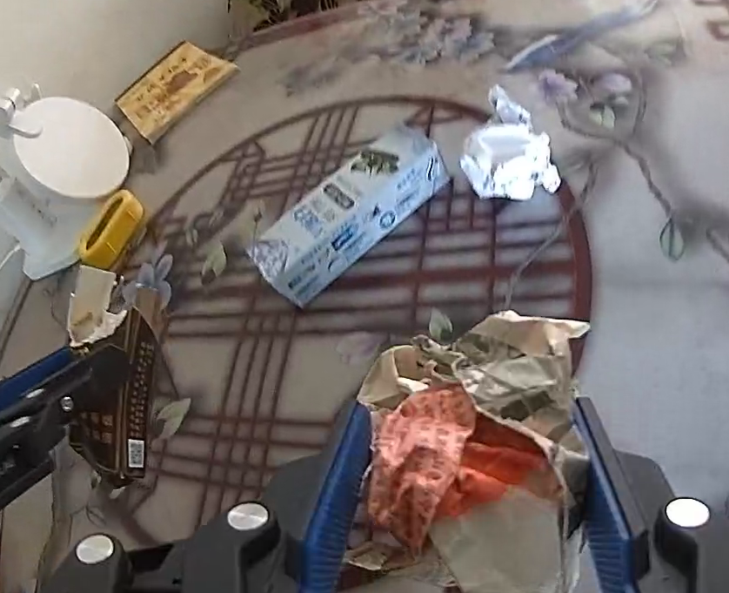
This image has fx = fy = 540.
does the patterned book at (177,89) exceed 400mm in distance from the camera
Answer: yes
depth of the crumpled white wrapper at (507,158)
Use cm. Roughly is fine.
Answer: 32cm
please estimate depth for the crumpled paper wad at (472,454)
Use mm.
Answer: 95mm
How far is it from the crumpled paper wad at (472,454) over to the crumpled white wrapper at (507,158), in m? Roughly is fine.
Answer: 0.26m
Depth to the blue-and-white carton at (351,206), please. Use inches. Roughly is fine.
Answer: 14in
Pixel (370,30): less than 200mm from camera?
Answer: no
